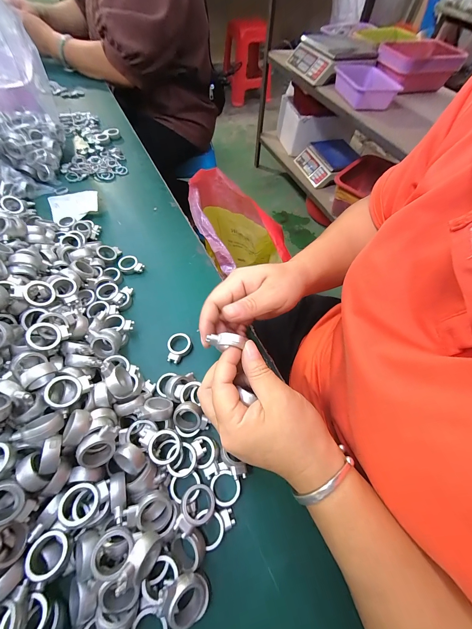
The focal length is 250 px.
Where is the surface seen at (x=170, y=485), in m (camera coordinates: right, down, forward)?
(-0.056, 0.146, 0.211)

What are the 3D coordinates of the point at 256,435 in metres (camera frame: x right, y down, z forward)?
(0.014, 0.083, 0.170)

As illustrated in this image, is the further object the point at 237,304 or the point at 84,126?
the point at 84,126

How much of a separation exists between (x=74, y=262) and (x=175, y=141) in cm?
74.9

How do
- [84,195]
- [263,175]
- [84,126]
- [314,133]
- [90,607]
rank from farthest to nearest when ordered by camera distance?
[263,175], [314,133], [84,126], [84,195], [90,607]

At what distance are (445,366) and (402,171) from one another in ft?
0.681

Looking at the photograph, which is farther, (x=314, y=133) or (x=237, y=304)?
(x=314, y=133)

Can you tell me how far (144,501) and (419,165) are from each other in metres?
0.352

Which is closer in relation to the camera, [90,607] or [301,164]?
[90,607]

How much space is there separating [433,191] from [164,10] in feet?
2.595

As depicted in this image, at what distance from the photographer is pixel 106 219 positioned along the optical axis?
1.301ft

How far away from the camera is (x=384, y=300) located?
0.660 feet

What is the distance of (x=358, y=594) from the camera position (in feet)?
0.506

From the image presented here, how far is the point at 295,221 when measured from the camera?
4.835 ft

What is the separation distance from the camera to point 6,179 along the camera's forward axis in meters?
0.379

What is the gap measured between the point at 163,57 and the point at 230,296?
78.7cm

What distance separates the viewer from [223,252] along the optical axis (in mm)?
557

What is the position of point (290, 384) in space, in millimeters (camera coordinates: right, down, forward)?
(81, 103, 366)

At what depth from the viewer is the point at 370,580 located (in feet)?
0.483

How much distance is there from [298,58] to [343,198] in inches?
24.80

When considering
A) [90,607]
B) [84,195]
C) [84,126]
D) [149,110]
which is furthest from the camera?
[149,110]

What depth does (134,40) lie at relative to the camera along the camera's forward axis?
1.905 feet

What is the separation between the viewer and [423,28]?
1.482m
